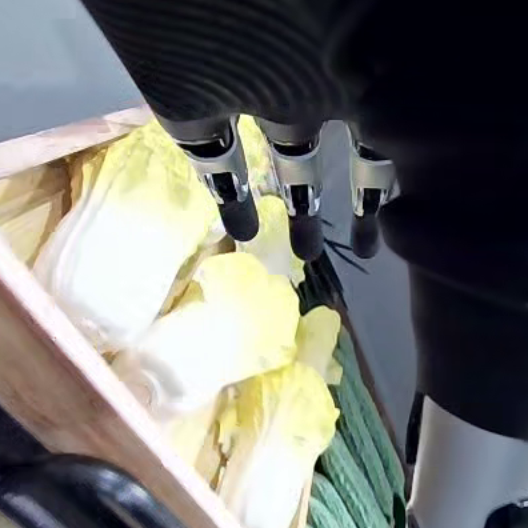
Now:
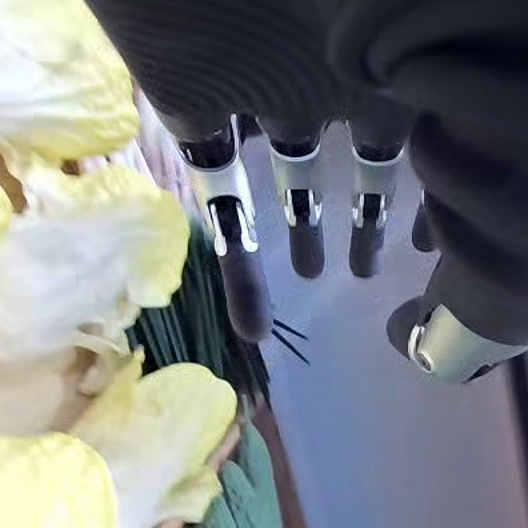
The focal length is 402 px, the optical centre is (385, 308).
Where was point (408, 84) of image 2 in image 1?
on the gripper
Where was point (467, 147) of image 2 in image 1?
on the gripper
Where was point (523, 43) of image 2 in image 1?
on the gripper
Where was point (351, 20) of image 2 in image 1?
on the gripper
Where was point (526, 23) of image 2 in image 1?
on the gripper
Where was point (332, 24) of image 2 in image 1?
on the gripper
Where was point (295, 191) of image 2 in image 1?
on the gripper
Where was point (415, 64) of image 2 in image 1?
on the gripper
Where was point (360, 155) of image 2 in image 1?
on the gripper
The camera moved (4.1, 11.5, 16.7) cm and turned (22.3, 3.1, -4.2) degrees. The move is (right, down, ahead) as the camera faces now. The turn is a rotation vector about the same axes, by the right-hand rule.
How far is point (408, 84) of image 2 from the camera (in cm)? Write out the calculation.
Match in image 1: it moves with the camera, so can't triangulate
Depth by eye: about 5.8 cm
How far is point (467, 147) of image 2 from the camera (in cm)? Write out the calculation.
Match in image 1: it moves with the camera, so can't triangulate
Depth by eye: about 5.9 cm
